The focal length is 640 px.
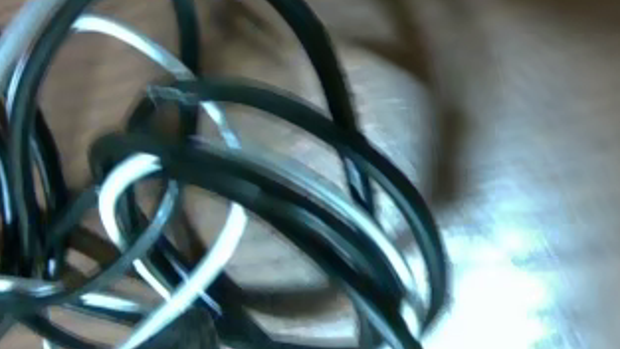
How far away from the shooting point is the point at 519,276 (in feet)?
0.512

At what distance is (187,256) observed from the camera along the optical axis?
0.182 m

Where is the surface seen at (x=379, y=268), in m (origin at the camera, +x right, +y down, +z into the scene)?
(0.017, 0.022, 0.155)

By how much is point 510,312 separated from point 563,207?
0.104 feet

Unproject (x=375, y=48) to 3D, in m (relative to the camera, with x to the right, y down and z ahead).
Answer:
(0.015, -0.029, 0.148)

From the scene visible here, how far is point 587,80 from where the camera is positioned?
13.5 cm

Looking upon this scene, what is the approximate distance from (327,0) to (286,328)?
89mm

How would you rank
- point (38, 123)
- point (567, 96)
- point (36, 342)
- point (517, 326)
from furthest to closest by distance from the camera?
point (36, 342), point (38, 123), point (517, 326), point (567, 96)

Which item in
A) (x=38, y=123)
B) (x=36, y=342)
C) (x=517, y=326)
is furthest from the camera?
(x=36, y=342)

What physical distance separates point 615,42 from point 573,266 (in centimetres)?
5.6

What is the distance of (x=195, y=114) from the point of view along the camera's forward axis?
6.50 inches

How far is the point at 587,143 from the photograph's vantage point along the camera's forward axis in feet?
0.460

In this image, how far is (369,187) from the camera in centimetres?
15.7

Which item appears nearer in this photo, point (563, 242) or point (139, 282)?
point (563, 242)

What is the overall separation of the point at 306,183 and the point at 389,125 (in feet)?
0.079

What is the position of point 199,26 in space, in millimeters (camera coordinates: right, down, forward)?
(-26, -36, 160)

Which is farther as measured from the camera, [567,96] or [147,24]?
[147,24]

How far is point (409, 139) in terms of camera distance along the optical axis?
0.153m

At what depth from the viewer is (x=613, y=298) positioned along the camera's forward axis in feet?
0.495

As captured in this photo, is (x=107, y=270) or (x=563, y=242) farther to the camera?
(x=107, y=270)

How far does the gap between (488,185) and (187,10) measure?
84 millimetres

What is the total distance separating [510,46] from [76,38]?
107mm

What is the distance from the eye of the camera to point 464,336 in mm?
166
